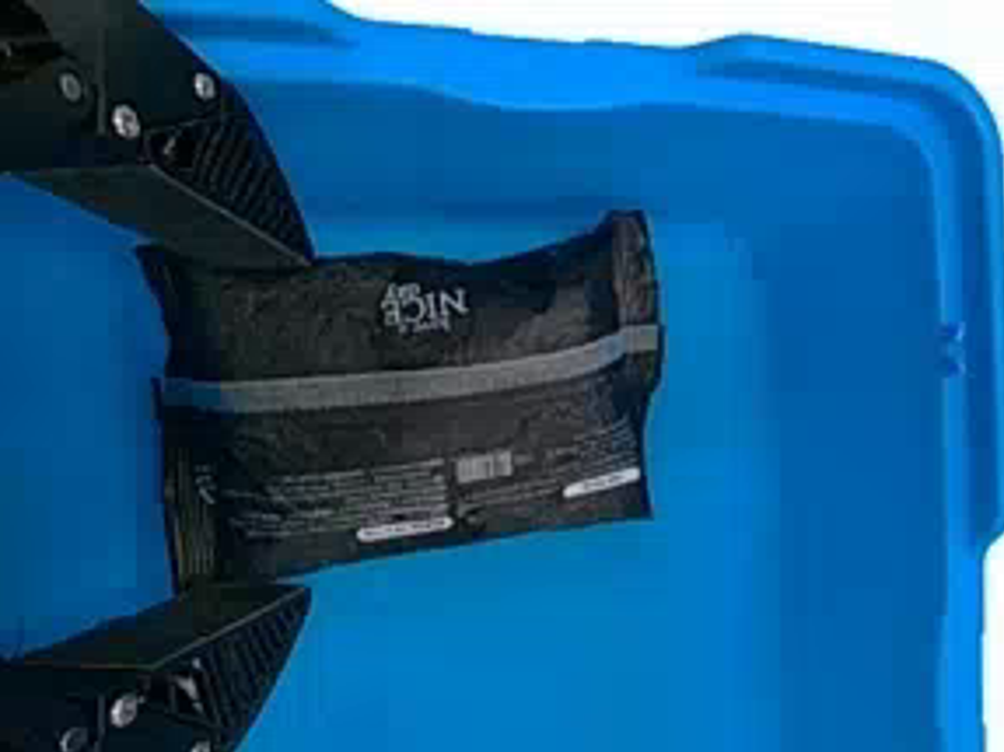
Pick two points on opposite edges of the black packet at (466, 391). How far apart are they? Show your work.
True size ≈ 13.0 cm
Opposite edges: (169, 417), (657, 375)
Apparent size = √((657 − 169)² + (417 − 375)²) = 490 px
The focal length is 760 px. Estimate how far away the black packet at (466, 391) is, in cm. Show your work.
Distance = focal length × true size ÷ apparent size = 760 × 13.0 ÷ 490 = 20.2 cm
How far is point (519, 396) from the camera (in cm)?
20.7
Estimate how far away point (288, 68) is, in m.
0.147
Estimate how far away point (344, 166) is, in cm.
18.3
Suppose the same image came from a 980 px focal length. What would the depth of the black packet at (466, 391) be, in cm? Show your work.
Distance = focal length × true size ÷ apparent size = 980 × 13.0 ÷ 490 = 26.0 cm
